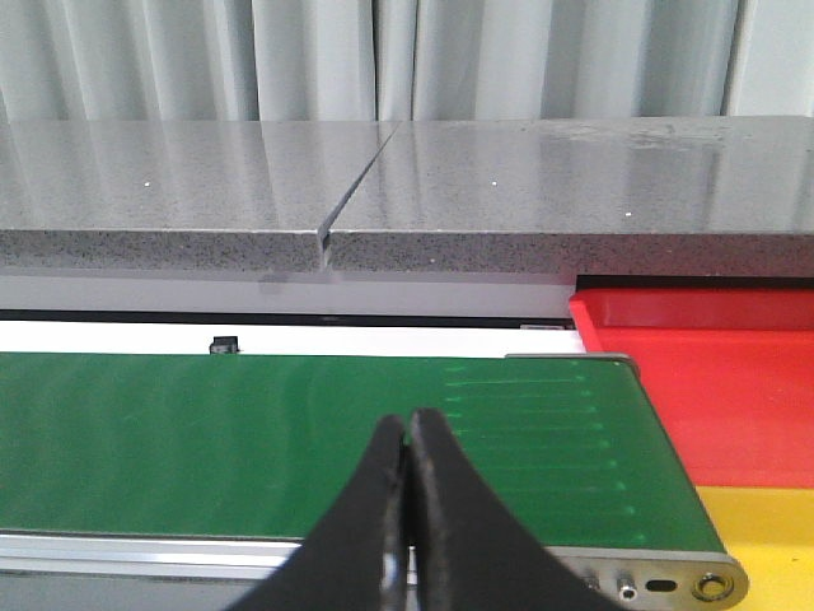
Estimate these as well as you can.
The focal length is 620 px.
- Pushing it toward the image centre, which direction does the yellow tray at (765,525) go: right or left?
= left
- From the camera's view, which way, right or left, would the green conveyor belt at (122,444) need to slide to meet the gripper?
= right
